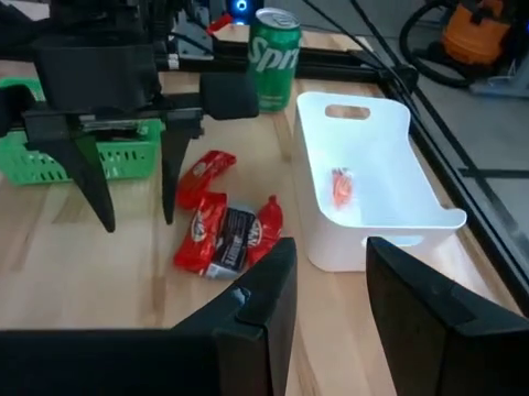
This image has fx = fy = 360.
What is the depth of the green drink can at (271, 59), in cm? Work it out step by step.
Real size ≈ 5.8 cm
Edge pixels: (250, 58), (297, 62)
Size in the image = √((297 − 250)² + (62 − 58)²) = 47 px
Depth = focal length × real size ÷ size in the image = 360 × 5.8 ÷ 47 = 44.4 cm
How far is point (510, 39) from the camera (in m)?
2.566
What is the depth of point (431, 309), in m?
0.066
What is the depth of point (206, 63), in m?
0.530
